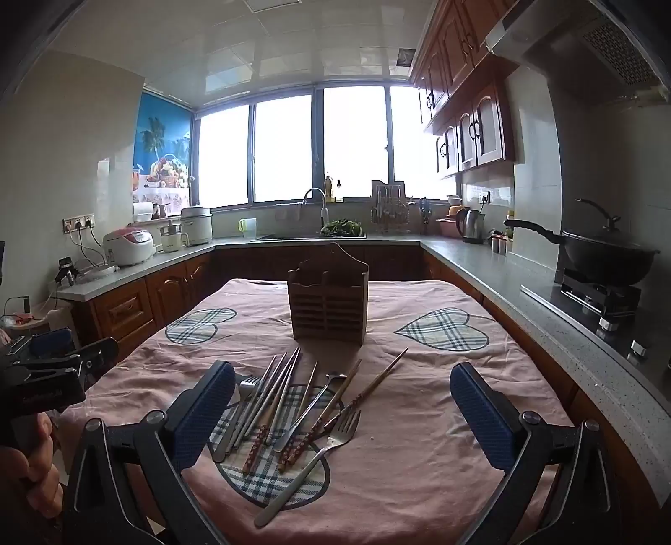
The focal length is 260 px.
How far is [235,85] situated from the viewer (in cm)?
173.4

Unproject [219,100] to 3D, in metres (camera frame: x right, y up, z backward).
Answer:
(-1.268, 1.957, -1.957)

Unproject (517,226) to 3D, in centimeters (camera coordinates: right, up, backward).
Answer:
(47.4, 16.5, -56.3)

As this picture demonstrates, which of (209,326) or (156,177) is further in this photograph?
(156,177)

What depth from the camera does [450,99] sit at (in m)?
1.088

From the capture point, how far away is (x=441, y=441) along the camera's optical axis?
24.2 centimetres

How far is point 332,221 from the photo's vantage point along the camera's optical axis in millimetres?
2061

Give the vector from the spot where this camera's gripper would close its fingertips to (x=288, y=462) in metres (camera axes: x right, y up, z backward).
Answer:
(-0.058, -0.152, -0.099)

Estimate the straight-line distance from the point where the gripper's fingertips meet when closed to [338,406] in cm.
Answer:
22.6

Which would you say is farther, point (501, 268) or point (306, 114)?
point (306, 114)

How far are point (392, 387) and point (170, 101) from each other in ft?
9.444

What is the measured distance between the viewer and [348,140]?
2078mm

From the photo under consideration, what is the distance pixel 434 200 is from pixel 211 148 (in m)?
2.262

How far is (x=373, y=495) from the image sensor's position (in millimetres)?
188

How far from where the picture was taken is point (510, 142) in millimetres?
783

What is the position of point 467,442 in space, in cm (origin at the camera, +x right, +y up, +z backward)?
(14.6, -17.8, -23.3)

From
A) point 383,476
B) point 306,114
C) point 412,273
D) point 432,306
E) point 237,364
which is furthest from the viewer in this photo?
point 306,114

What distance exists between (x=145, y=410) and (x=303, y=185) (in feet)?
7.422

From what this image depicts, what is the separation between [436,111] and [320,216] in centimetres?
122.9

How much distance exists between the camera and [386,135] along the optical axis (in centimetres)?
201.5

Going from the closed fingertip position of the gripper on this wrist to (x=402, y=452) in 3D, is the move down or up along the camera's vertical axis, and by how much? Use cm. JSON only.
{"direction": "down", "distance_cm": 14.5}

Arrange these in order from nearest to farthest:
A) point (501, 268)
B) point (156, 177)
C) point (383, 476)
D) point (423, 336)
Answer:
point (383, 476) → point (423, 336) → point (501, 268) → point (156, 177)

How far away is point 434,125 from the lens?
160.1cm

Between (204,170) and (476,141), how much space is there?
250.4 centimetres

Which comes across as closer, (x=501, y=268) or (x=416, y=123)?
(x=501, y=268)

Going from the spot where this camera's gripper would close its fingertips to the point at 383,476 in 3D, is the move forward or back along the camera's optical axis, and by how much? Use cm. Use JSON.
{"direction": "forward", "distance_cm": 8.1}

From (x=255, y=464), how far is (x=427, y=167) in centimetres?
239.0
